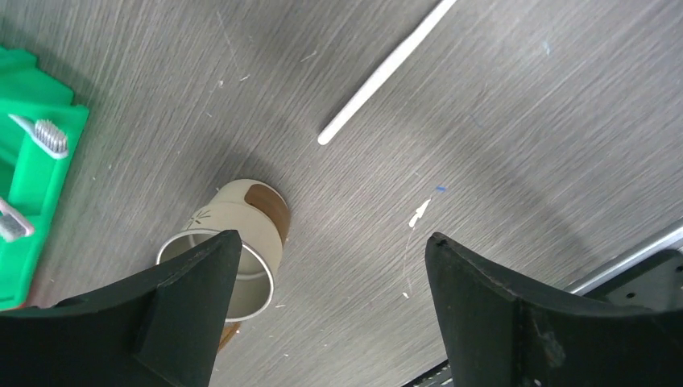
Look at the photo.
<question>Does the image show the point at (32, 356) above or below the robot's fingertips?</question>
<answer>Below.</answer>
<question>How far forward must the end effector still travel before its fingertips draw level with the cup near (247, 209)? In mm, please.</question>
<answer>64 millimetres.</answer>
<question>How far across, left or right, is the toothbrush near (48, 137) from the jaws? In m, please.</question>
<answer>0.172 metres to the left.</answer>
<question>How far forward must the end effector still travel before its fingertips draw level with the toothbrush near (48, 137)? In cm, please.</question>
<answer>8.0 centimetres.</answer>
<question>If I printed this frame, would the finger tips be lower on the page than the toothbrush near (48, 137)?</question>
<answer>Yes.</answer>
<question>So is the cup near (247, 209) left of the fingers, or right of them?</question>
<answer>Left.</answer>
